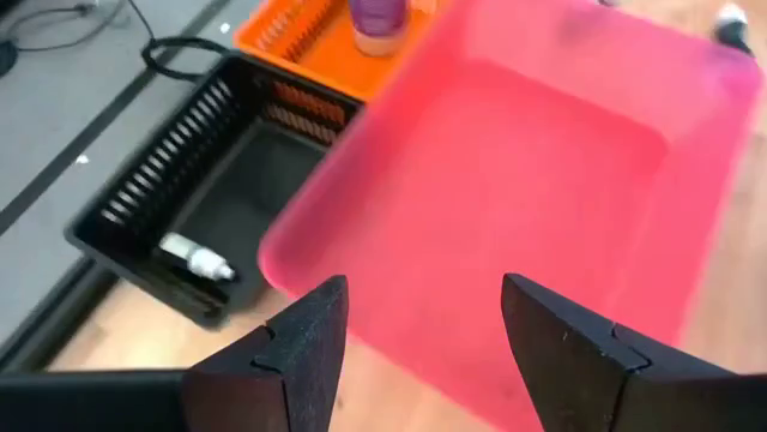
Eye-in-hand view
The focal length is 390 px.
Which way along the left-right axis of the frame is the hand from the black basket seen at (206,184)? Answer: Right
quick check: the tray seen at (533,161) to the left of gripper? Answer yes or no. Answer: No
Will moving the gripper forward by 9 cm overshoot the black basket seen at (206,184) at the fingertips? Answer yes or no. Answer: No
